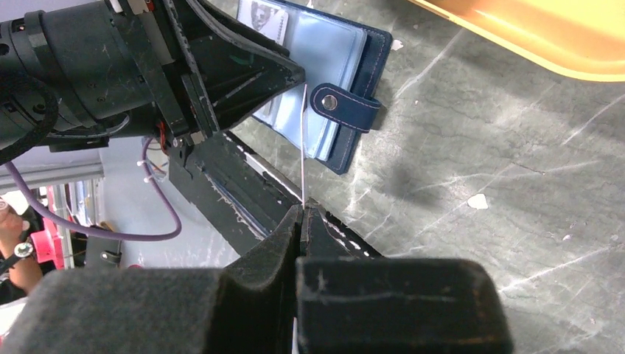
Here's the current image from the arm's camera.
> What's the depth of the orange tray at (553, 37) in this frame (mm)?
144
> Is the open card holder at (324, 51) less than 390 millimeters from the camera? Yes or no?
Yes
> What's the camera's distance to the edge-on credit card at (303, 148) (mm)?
251
